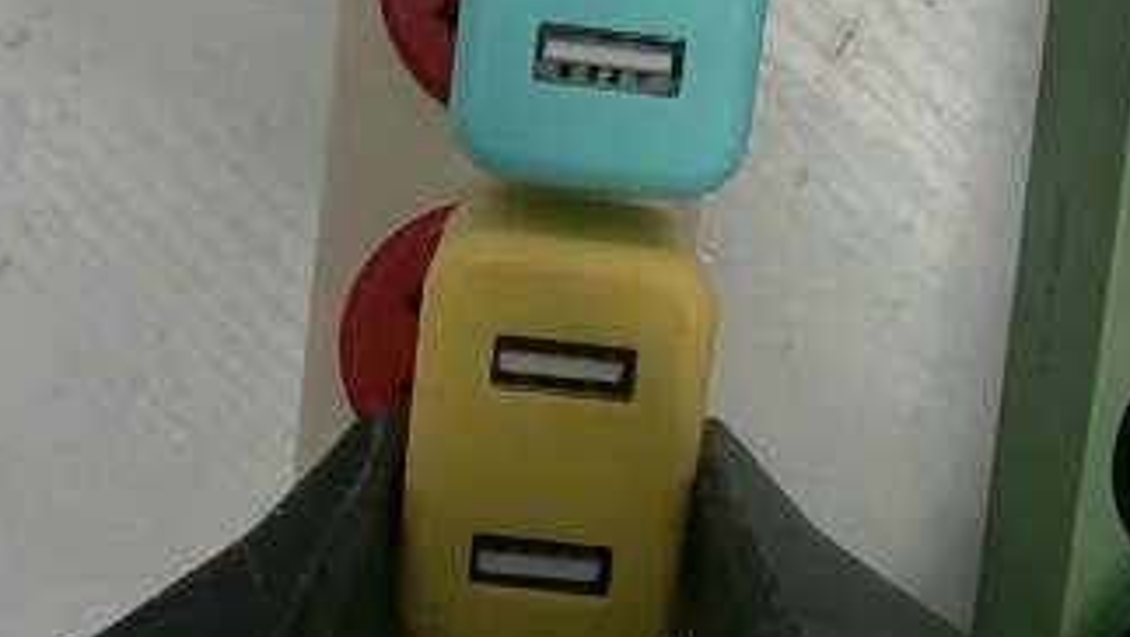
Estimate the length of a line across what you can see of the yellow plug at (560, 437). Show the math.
Actual size ≈ 2.6 cm
Edges: (410, 418), (698, 455)
Apparent size = sqrt((698 - 410)^2 + (455 - 418)^2) = 290 px
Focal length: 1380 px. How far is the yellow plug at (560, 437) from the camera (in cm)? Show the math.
Depth = focal length * actual size / apparent size = 1380 * 2.6 / 290 = 12.4 cm
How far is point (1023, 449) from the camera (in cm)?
18.9
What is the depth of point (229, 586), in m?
0.097
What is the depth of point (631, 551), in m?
0.124
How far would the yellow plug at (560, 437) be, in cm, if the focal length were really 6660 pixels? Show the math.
Depth = focal length * actual size / apparent size = 6660 * 2.6 / 290 = 59.7 cm
